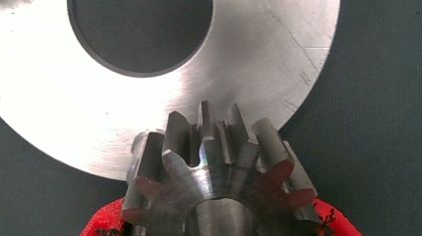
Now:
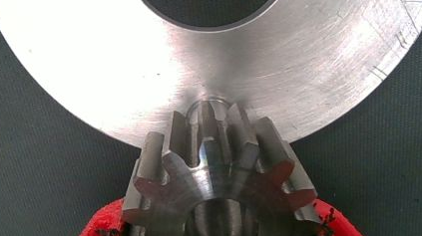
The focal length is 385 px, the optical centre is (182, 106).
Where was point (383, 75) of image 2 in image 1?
[294, 107]
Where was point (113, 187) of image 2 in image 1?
[78, 209]
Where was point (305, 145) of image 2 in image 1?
hidden
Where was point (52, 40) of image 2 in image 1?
[17, 88]
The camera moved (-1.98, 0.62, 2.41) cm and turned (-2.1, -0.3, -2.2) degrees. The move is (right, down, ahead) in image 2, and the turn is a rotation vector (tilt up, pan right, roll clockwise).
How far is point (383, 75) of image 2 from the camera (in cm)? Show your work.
Match in image 1: (294, 107)
Lens distortion: small
With the camera's turn undone = (294, 107) rotated by (2.1, 0.3, 2.2) degrees = (296, 97)
Parallax in x = 296 − 383 = -87 px
Pixels from centre = 296 − 182 = 114 px
Depth = (focal length × move right − pixels from centre × move ahead) ÷ parallax = (385 × (-1.98) − 114 × 2.41) ÷ (-87) = (-762.3 − 274.74) ÷ (-87) = -1037.04 ÷ (-87) = 11.9 cm
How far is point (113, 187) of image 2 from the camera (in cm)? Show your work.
Match in image 1: (78, 209)
Lens distortion: small
With the camera's turn undone = (78, 209) rotated by (2.1, 0.3, 2.2) degrees = (78, 190)
Parallax in x = 78 − 113 = -35 px
Pixels from centre = 78 − 182 = -104 px
Depth = (focal length × move right − pixels from centre × move ahead) ÷ parallax = (385 × (-1.98) − (-104) × 2.41) ÷ (-35) = (-762.3 − (-250.64)) ÷ (-35) = -511.66 ÷ (-35) = 14.6 cm
